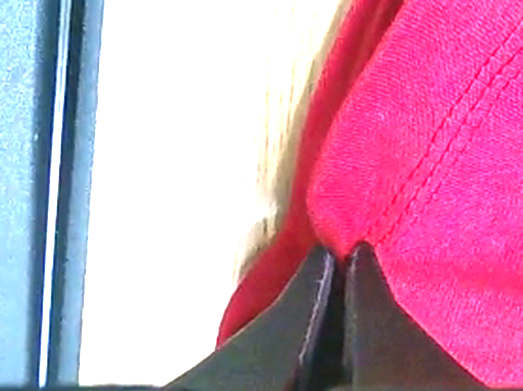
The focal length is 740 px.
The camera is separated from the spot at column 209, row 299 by 17 centimetres.
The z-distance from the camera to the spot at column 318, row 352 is 9 centimetres.
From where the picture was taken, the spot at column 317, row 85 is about 15 centimetres away.
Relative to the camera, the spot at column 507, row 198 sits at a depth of 15 centimetres.
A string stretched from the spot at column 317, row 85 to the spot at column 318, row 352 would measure 7 centimetres.
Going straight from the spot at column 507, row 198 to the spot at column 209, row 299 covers 7 centimetres.
